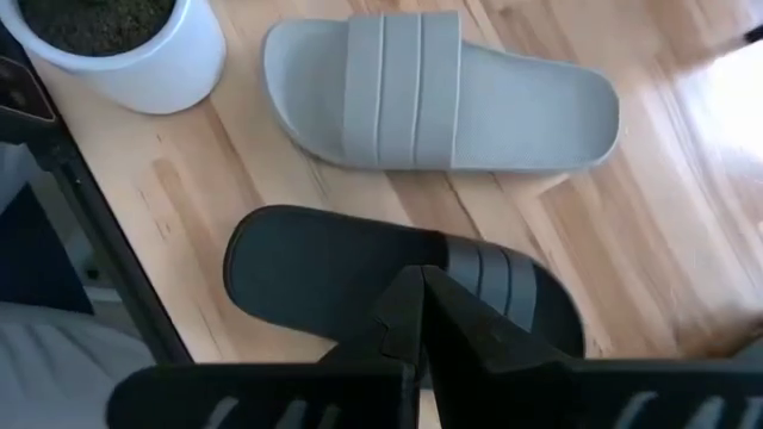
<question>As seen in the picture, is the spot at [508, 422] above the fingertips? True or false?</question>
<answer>False.</answer>
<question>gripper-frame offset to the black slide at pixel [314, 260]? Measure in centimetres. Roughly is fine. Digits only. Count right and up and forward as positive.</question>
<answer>-6, -6, 14</answer>
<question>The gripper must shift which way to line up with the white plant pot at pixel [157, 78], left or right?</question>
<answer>left</answer>
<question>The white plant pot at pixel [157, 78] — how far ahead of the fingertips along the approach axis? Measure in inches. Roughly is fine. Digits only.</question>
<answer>6</answer>
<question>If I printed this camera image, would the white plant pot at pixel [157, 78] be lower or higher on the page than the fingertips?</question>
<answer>Higher.</answer>
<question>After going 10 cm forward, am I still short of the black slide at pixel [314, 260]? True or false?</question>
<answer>True.</answer>
